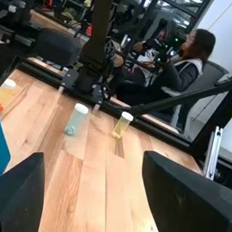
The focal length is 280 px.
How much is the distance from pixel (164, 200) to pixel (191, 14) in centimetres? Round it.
404 centimeters
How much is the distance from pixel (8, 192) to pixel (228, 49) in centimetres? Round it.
417 centimeters
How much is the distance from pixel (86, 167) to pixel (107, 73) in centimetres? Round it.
31 centimeters
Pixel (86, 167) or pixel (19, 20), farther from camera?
pixel (86, 167)
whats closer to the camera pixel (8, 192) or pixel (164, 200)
pixel (8, 192)
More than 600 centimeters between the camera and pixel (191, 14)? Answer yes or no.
no
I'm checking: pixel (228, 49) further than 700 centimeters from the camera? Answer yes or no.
no
